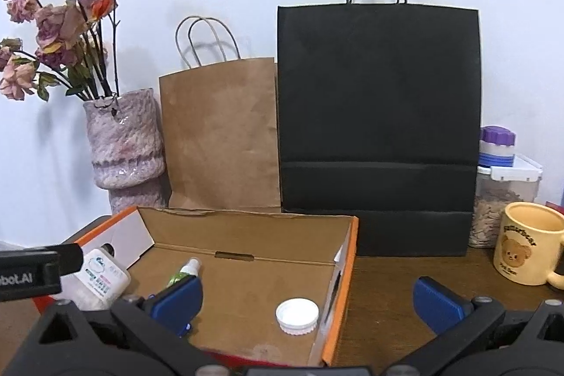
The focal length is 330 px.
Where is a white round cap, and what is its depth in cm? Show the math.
Pixel: (297, 315)
Edge pixels: (276, 316), (318, 316)
Span in the image = 318 - 276 = 42 px
Physical span ~ 4.2 cm
Distance from the camera = focal length * physical span / span in the image = 330 * 4.2 / 42 = 33.0 cm
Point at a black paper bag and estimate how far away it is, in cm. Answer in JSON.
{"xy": [379, 85], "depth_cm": 36.7}
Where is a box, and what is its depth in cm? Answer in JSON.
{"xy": [258, 260], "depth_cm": 43.4}
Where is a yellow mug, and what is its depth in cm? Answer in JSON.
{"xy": [534, 234], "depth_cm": 31.3}
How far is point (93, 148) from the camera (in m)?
0.436
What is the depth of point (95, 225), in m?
0.555
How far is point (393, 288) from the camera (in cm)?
36.5
